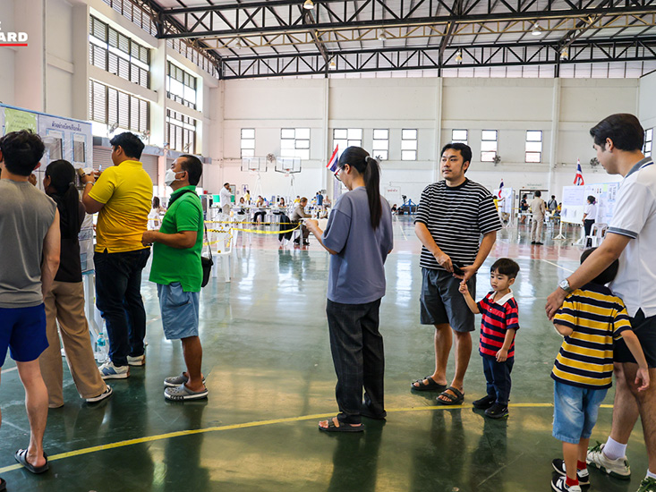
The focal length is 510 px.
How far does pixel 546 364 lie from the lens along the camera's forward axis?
441 cm

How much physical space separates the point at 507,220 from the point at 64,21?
20043 millimetres

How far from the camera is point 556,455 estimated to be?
2813 millimetres

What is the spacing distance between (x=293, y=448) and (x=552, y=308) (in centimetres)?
153

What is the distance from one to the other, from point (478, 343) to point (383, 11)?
16277 millimetres

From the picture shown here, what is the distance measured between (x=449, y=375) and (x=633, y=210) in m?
2.21

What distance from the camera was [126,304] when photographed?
384 centimetres

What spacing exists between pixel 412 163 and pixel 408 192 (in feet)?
5.29

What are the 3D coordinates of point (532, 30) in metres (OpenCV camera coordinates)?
(8.02, -8.47, 20.44)

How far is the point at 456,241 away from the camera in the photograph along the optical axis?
11.2 feet

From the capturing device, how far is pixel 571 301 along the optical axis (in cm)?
230

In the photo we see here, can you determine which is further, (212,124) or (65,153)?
(212,124)

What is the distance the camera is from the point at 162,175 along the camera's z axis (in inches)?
870

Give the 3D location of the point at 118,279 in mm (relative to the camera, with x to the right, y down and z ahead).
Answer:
(-1493, 239, 3588)

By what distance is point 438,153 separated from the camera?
27.5 m

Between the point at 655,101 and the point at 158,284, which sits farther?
the point at 655,101

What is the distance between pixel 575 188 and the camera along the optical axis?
58.2ft

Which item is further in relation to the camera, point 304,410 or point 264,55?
point 264,55

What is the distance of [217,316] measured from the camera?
19.0 feet

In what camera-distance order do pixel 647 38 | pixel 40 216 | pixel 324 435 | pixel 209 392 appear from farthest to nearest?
pixel 647 38
pixel 209 392
pixel 324 435
pixel 40 216

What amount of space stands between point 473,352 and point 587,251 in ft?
8.15

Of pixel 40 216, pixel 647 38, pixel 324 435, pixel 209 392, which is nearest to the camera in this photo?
pixel 40 216

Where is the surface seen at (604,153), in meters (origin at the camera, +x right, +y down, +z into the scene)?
(1.30, -0.44, 2.46)
